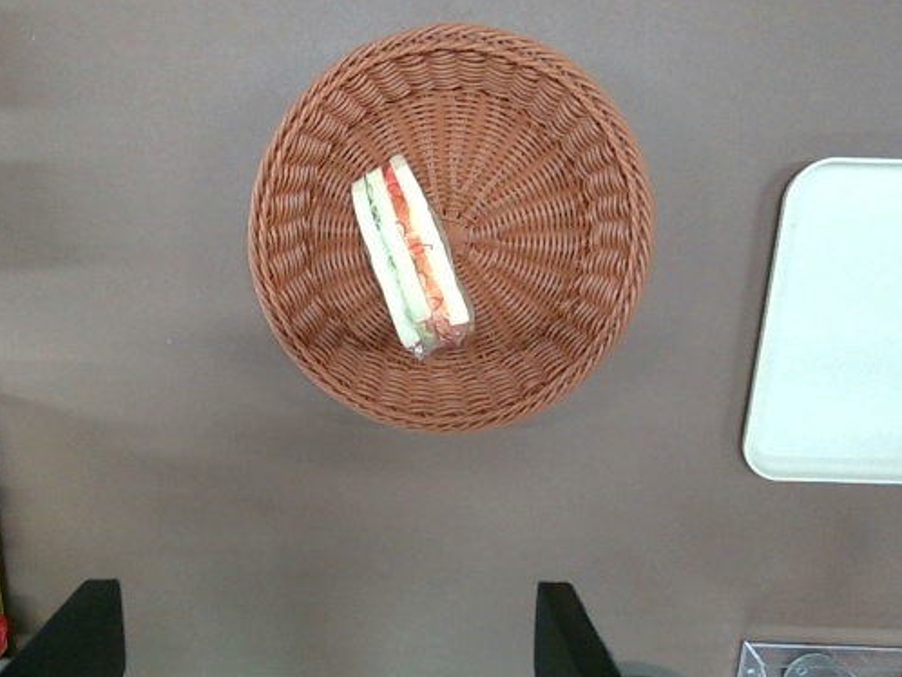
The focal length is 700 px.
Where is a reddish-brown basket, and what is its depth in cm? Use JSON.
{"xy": [520, 151], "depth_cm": 52.8}
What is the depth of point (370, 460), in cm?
61.9
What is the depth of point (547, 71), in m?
0.47
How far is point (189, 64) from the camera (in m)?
0.54
